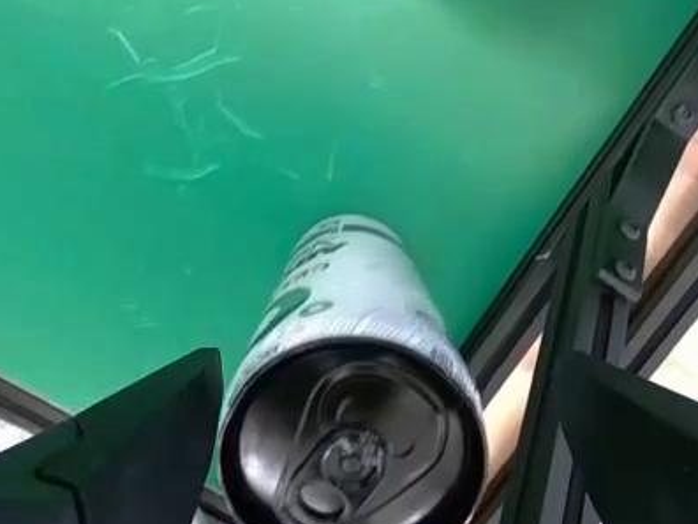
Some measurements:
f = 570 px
Camera-to-surface at column 672, row 126 range (cm)? 21.8 cm.
At what distance from the camera does the surface at column 543, row 140 appear (cm)? 23.8 cm.
Distance of the surface at column 341, row 445 from the lens (cm)? 9.7 cm.
Of the surface at column 171, row 348 and the white can at column 341, row 396, which is a longer way from the camera? The surface at column 171, row 348.
Distance of the surface at column 415, row 249 from the lens (cm)? 25.1 cm.
Along the viewing direction, how far away is the surface at column 13, row 323 (cm)? 26.6 cm.
